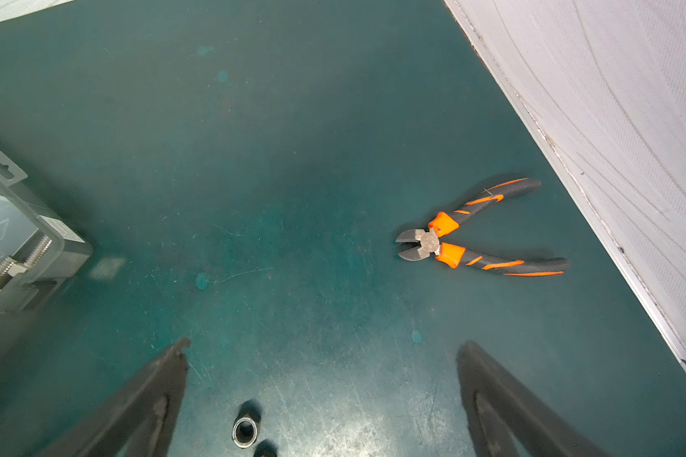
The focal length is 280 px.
My fingers need to get to the black nut seen at [245, 431]. Left or right, up or down, forward or back, by how much each? Tell me briefly.
Roughly 2.5 inches left, 7.4 inches down and 2.8 inches forward.

